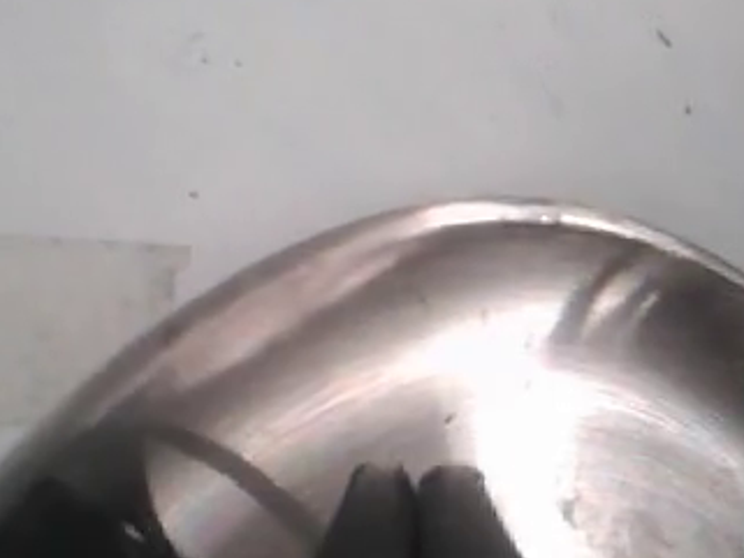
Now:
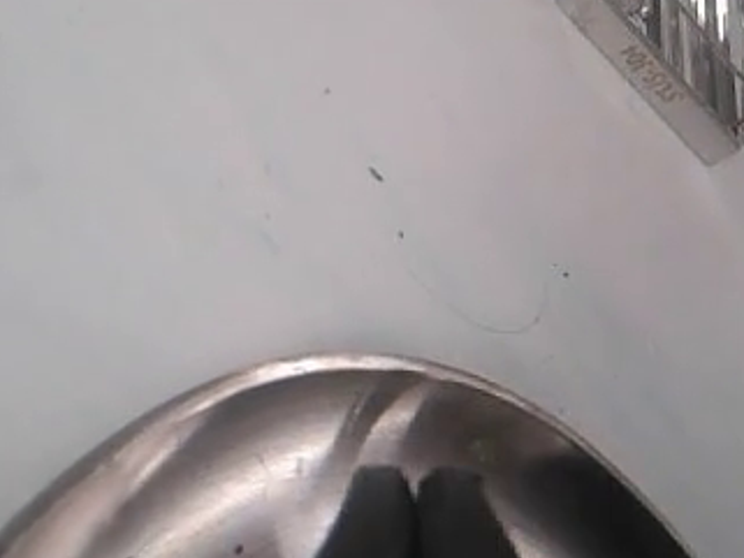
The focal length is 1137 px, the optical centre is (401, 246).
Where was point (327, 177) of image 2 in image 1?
[614, 35]
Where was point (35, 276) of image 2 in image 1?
[312, 106]
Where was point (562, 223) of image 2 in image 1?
out of view
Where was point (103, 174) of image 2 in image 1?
[383, 0]
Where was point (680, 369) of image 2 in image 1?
out of view
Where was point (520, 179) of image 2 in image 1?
out of view
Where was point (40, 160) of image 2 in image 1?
out of view
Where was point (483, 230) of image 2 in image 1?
out of view
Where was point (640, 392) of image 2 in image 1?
out of view
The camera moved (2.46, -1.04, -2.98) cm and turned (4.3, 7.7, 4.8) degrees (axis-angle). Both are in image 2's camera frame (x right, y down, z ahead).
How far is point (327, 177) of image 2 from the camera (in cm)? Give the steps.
Match in image 1: (614, 35)
Lens distortion: small
Corrected for the turn = (614, 35) rotated by (-4.3, -7.7, -4.8) degrees = (443, 114)
Shift in x = 443 - 327 = 116 px
Pixels from centre = 443 - 401 = 42 px
Depth = (focal length × move right - pixels from centre × move ahead) / shift = (1137 × 2.46 - 42 × (-2.98)) / 116 = (2797.02 - (-125.16)) / 116 = 2922.18 / 116 = 25.2 cm
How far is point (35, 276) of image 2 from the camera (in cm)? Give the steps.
Match in image 1: (312, 106)
Lens distortion: small
Corrected for the turn = (312, 106) rotated by (-4.3, -7.7, -4.8) degrees = (149, 205)
Shift in x = 149 - 35 = 114 px
Pixels from centre = 149 - 401 = -252 px
Depth = (focal length × move right - pixels from centre × move ahead) / shift = (1137 × 2.46 - (-252) × (-2.98)) / 114 = (2797.02 - 750.96) / 114 = 2046.06 / 114 = 17.9 cm
